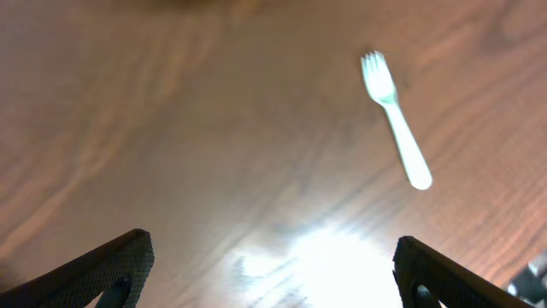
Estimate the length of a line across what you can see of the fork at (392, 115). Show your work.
Physical size ≈ 16.5 cm
Edge pixels: (368, 55), (422, 189)
Size in pixels = √((422 - 368)² + (189 - 55)²) = 144 px
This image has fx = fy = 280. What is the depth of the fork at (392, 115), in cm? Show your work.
Distance from the camera = focal length · physical size / size in pixels = 280 · 16.5 / 144 = 32.1 cm
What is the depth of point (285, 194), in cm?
31.3
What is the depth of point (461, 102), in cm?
31.1
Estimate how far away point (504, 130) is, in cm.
31.9
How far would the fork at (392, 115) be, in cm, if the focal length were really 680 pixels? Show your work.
Distance from the camera = focal length · physical size / size in pixels = 680 · 16.5 / 144 = 77.9 cm
